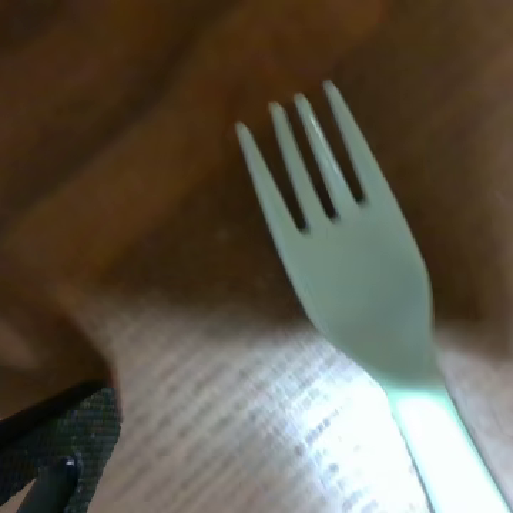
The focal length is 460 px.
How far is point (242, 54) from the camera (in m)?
0.083
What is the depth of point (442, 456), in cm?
10.8
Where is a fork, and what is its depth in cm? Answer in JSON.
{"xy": [351, 257], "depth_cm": 9.3}
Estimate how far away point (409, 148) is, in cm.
9.2
